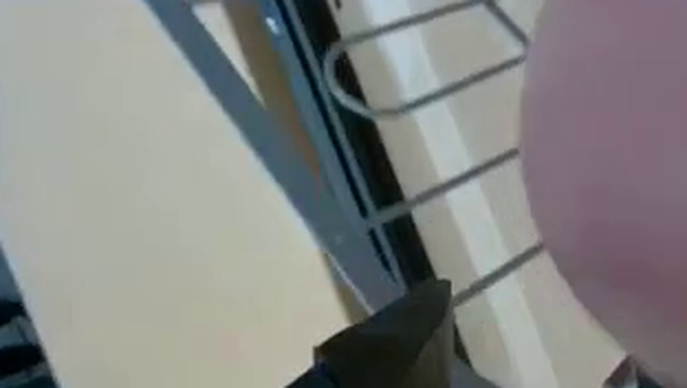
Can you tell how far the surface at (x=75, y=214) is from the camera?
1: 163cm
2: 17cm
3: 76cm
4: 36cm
3
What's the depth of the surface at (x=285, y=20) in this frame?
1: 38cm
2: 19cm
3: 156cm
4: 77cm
1
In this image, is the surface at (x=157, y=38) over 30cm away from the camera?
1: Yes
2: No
1
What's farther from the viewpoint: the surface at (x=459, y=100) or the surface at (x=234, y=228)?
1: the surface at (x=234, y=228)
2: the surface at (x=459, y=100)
1
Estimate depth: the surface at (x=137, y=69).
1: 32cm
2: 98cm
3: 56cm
3
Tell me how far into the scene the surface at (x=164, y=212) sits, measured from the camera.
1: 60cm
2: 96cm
1
